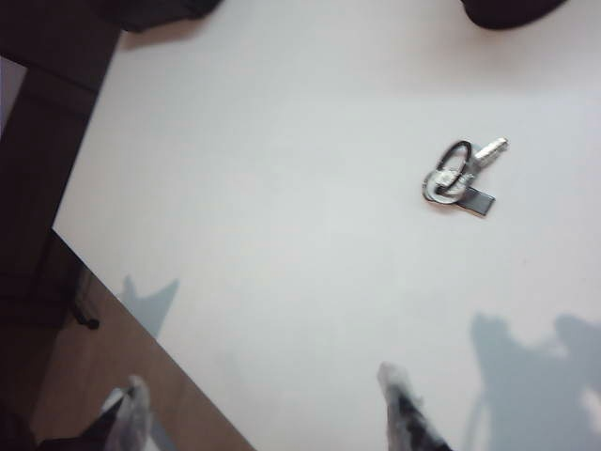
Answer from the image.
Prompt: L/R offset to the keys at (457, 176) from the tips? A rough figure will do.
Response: Right: 4 inches

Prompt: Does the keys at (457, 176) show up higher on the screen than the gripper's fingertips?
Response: Yes

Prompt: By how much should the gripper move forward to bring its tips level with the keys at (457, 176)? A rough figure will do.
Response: 7 inches

